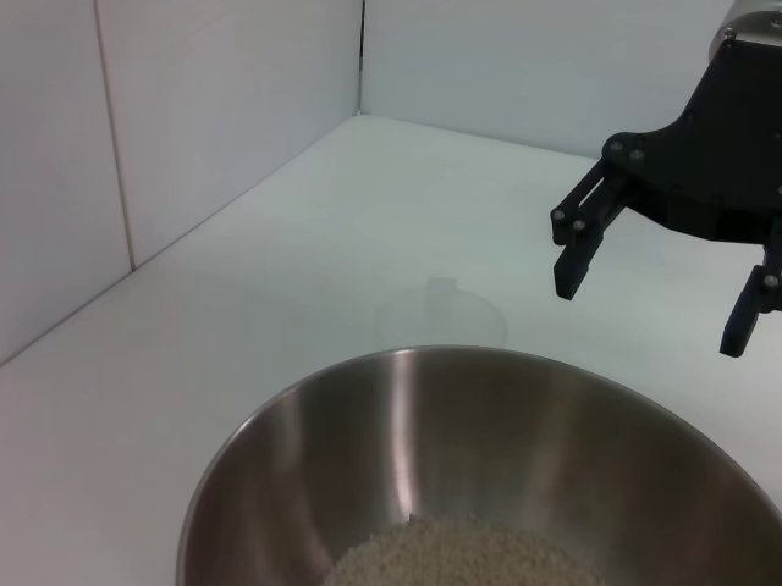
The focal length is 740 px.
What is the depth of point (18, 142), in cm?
42.5
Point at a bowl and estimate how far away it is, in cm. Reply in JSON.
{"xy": [489, 416], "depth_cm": 36.5}
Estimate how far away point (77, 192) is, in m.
0.477
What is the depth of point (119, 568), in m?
0.348
